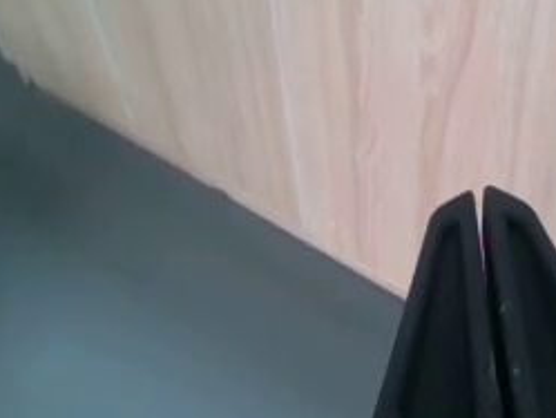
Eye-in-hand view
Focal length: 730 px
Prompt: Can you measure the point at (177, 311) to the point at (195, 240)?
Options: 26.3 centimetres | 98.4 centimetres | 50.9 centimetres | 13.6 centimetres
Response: 13.6 centimetres

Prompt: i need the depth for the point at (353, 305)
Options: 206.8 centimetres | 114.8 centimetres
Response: 114.8 centimetres

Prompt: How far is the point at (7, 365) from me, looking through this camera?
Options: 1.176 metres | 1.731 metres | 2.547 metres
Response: 1.176 metres

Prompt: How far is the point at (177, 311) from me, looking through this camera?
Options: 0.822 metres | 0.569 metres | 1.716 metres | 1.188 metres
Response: 1.188 metres

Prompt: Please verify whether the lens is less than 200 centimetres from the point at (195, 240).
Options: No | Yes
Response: Yes

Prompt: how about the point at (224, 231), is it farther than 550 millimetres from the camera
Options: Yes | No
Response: Yes

